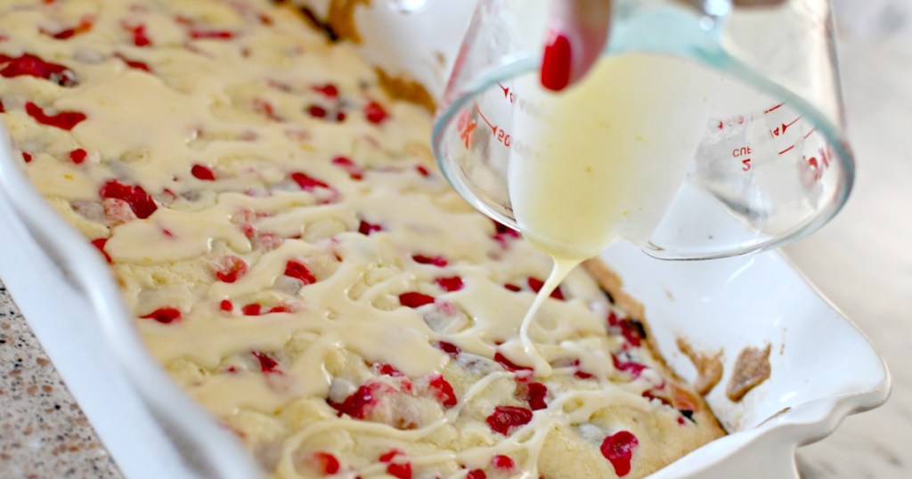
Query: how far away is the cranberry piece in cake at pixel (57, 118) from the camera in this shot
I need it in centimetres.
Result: It's 45.0 cm away.
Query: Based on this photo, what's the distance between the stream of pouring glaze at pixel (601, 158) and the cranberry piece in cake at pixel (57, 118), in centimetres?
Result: The distance is about 17.5 cm.
